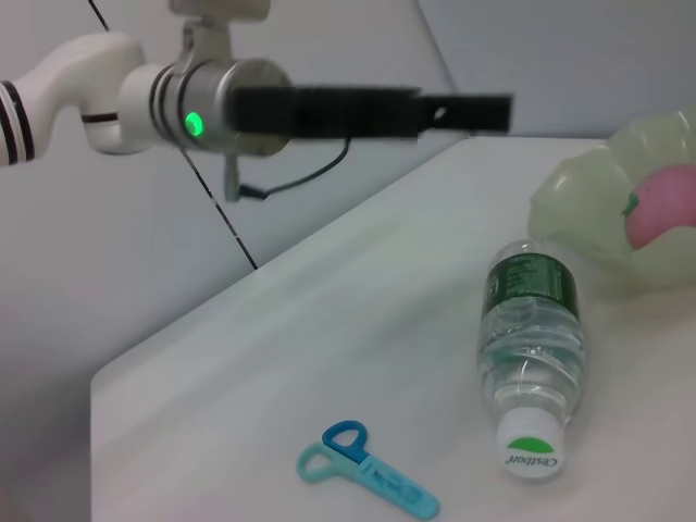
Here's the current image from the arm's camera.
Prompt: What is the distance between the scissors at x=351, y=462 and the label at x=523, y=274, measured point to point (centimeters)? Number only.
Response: 15.8

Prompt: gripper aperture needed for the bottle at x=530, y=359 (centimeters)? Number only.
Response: 5.7

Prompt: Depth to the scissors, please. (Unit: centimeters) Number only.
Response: 41.1

